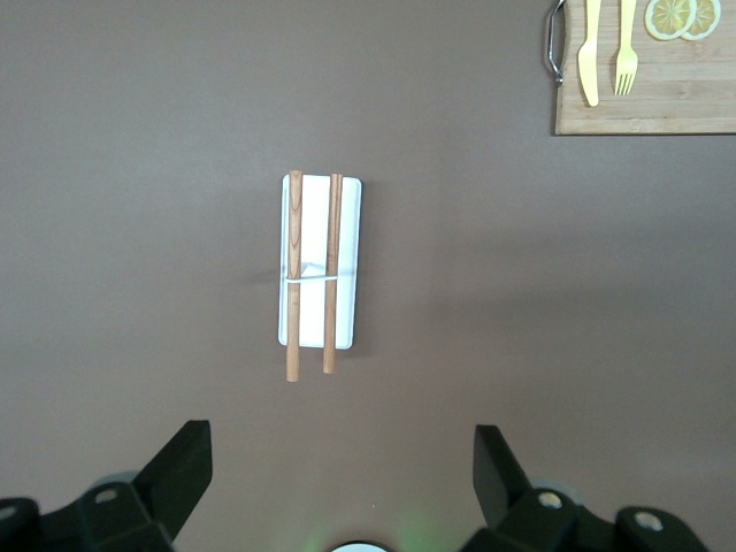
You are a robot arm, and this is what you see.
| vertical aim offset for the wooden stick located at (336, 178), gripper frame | 14.6 cm up |
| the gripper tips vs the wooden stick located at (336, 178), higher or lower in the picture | lower |
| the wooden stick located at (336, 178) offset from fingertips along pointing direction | 34.9 cm |
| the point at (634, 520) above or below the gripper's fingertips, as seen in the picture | below |
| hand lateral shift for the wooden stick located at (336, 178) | 3.0 cm to the left |
